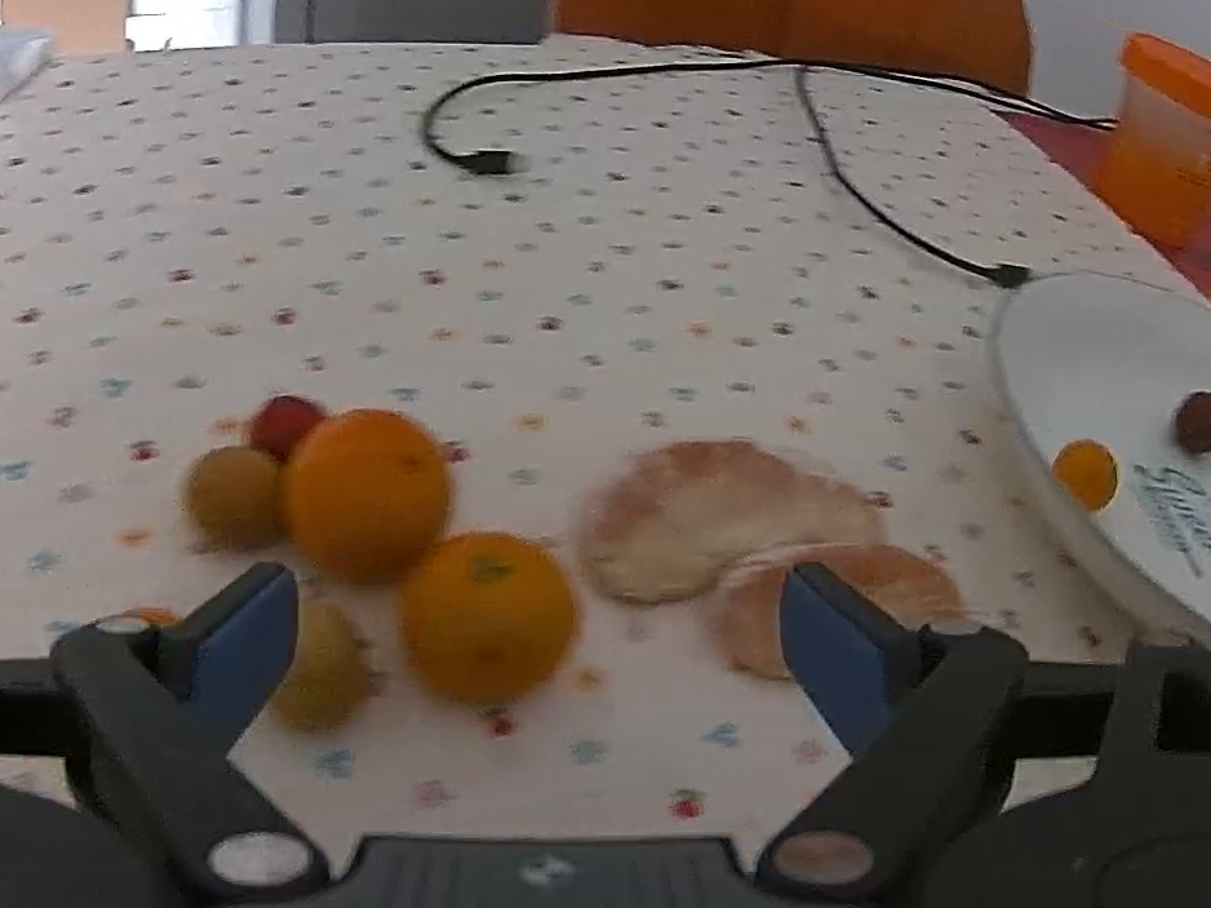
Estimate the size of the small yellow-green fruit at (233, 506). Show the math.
True size ~ 2.5 cm
Endpoints: (233, 447), (233, 549)
Size in pixels = 549 - 447 = 102 px
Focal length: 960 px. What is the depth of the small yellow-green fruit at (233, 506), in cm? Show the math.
Distance from the camera = focal length * true size / size in pixels = 960 * 2.5 / 102 = 23.5 cm
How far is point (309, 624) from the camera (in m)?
0.20
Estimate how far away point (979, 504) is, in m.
0.29
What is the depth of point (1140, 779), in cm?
6.1
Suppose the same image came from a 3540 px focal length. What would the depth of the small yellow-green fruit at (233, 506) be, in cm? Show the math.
Distance from the camera = focal length * true size / size in pixels = 3540 * 2.5 / 102 = 86.8 cm
